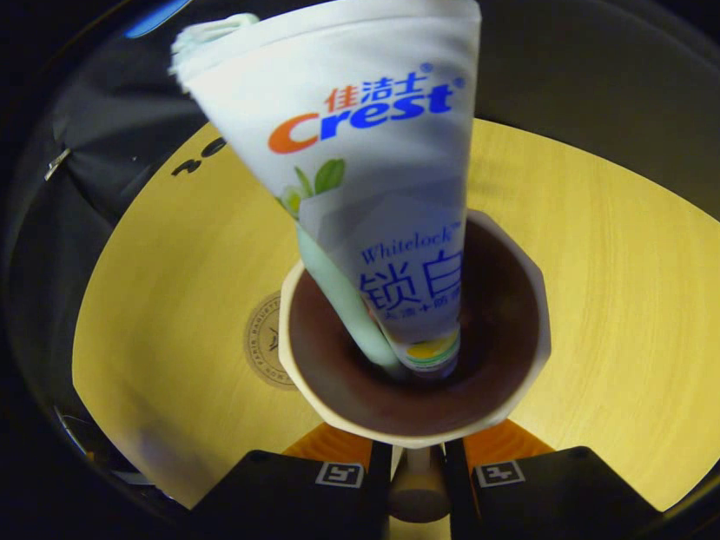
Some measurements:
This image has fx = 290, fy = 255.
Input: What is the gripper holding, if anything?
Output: The gripper is holding a cup by its handle.
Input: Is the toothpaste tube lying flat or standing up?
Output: Standing up
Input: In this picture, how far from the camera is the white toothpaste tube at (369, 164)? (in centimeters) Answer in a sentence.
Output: Seen from the camera, the white toothpaste tube at (369, 164) lies at a depth of 4.6 centimetres.
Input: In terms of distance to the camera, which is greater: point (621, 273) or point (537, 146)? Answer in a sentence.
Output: Depth comparison of point (621, 273) and point (537, 146): the farther is point (537, 146).
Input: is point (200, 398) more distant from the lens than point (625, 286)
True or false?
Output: true
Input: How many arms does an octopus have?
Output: An octopus has eight arms.
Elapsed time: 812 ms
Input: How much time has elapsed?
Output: 812 ms
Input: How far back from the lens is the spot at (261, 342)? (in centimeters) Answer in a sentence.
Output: Measured from the camera, the spot at (261, 342) is 23.1 centimetres away.
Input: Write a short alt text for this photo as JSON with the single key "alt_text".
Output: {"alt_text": "A gripper holds a cup with a Crest toothpaste tube and a pale green toothbrush in it, above a light wooden surface."}
